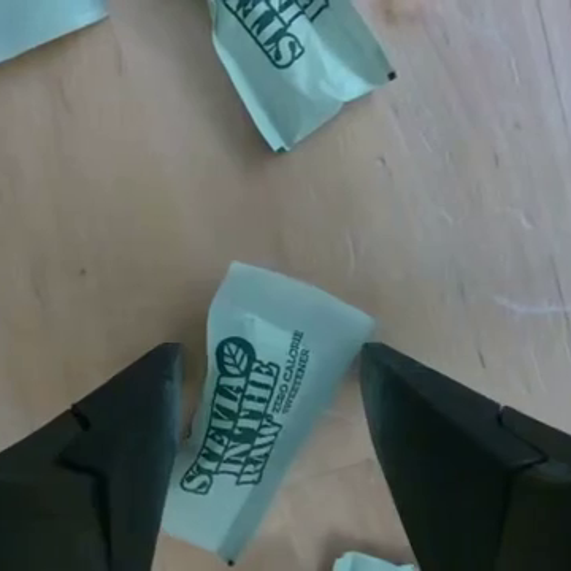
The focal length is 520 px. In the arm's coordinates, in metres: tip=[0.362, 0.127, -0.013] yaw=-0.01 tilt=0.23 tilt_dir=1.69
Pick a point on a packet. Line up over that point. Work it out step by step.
Packet: pixel (287, 335)
Spot straight below the gripper: (283, 370)
Error right in the picture ~ 0.000 m
Error up in the picture ~ 0.009 m
Picture right, in the arm's axes = (cos(yaw), sin(yaw)) = (cos(-0.01), sin(-0.01)) = (1.000, -0.010)
Picture up, in the arm's axes = (-sin(yaw), cos(yaw)) = (0.010, 1.000)
Move = error right * picture right + error up * picture up = 0.000 * (1.000, -0.010) + 0.009 * (0.010, 1.000) = (0.000, 0.009) m
New position = tip + move = (0.362, 0.127) + (0.000, 0.009) = (0.362, 0.136) m
Distance to move = sqrt(0.000**2 + 0.009**2) = 0.009 m
Lined up before the move (within 0.02 m)? 0.009 < 0.02, so yes
